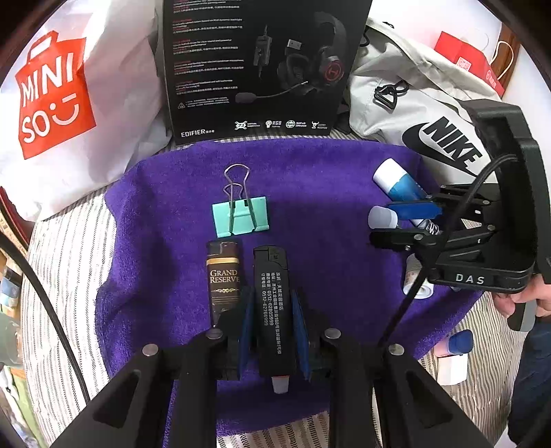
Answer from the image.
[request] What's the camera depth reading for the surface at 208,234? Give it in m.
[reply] 0.160
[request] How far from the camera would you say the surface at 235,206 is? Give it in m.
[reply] 0.154
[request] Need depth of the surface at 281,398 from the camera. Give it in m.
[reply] 0.107
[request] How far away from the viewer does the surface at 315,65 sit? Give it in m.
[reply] 0.171
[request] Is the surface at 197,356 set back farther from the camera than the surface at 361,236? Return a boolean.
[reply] False
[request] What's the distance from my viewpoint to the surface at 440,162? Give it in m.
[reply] 0.207
